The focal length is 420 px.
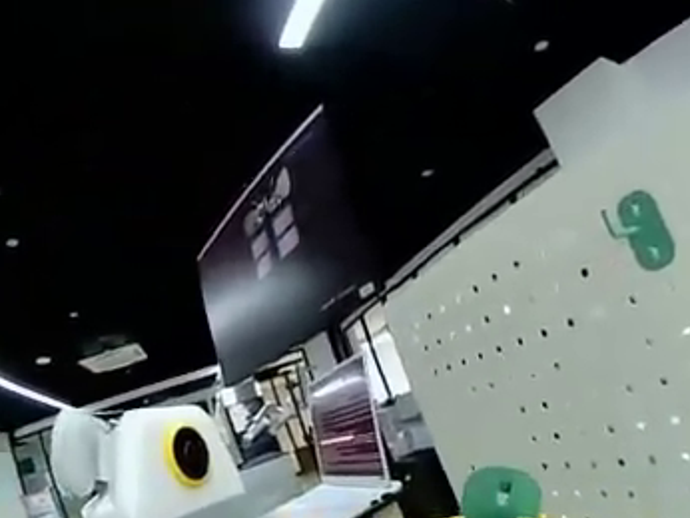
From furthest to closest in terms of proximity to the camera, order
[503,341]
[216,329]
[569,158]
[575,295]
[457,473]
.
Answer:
[569,158] → [216,329] → [457,473] → [503,341] → [575,295]

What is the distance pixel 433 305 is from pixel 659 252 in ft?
0.736

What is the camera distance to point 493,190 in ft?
12.992

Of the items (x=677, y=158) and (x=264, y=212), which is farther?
(x=264, y=212)

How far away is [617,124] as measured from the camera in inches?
88.46

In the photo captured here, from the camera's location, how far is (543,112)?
278.9 cm

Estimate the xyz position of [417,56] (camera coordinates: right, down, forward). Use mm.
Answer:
(386, -1358, 2573)

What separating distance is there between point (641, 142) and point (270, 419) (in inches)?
195.33

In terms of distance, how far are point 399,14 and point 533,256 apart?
8.185 ft

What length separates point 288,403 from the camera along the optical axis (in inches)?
179.51

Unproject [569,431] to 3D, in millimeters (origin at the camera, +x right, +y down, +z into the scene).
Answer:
(154, 122, 248)

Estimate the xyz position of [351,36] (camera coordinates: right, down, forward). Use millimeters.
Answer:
(-56, -1380, 2394)

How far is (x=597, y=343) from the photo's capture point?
222 millimetres

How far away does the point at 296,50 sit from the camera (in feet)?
6.170

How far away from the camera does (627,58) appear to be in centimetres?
232.5

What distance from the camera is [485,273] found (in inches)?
12.22

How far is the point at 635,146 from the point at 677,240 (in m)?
0.057

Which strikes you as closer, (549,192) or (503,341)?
(549,192)

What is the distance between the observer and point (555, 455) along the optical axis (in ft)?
0.863

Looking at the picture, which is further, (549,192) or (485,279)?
(485,279)

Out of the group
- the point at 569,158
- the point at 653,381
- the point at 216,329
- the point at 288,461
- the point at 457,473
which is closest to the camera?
the point at 653,381

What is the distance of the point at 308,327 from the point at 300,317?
0.085 ft

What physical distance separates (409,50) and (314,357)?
3487 millimetres
